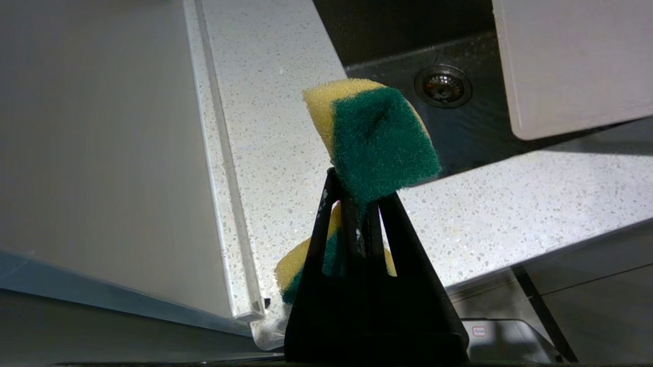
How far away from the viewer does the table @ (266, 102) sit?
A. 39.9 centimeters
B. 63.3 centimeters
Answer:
A
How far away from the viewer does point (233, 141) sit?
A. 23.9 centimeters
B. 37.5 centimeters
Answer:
B
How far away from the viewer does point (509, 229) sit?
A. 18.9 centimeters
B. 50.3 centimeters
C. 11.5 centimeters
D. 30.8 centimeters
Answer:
D
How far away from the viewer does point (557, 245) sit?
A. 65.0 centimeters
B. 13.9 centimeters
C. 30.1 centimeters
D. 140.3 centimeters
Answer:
C
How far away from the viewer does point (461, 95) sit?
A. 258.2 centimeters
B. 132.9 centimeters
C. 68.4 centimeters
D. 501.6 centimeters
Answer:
C
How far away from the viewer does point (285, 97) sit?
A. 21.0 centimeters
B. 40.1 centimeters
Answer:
B
